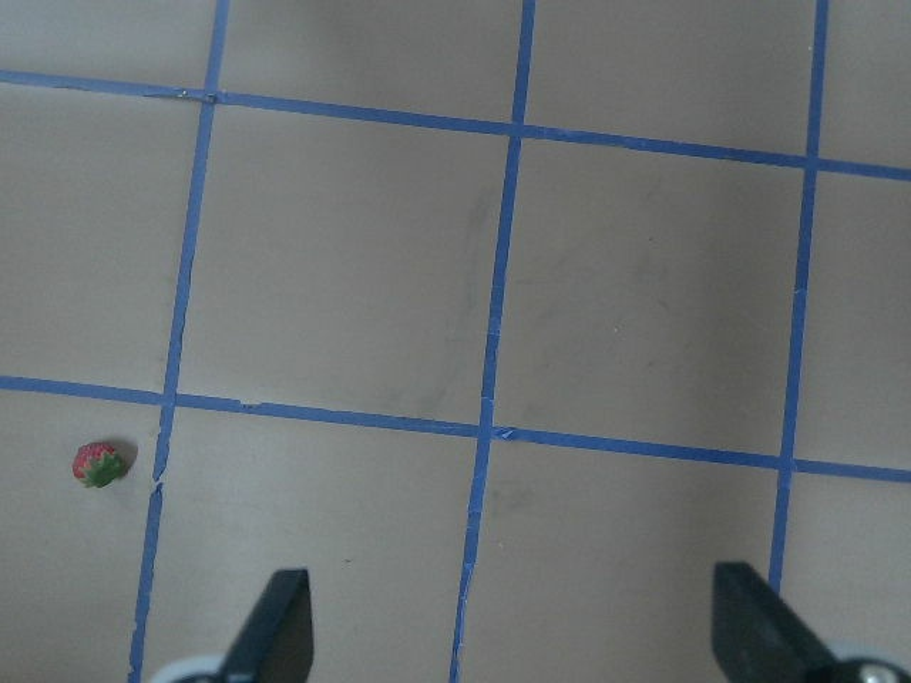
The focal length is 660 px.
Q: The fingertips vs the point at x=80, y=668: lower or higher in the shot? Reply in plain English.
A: The fingertips are higher in the shot.
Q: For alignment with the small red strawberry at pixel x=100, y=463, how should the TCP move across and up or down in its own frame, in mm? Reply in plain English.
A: The alignment correction needed for the small red strawberry at pixel x=100, y=463 in the tool frame is 275 mm left and 62 mm down.
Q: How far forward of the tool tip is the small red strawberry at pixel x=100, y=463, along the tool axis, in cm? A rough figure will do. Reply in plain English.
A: Counting only the direction the gripper points, the small red strawberry at pixel x=100, y=463 is ahead of the jaw tips by 31 cm.
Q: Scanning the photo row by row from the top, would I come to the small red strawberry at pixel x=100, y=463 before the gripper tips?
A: Yes.
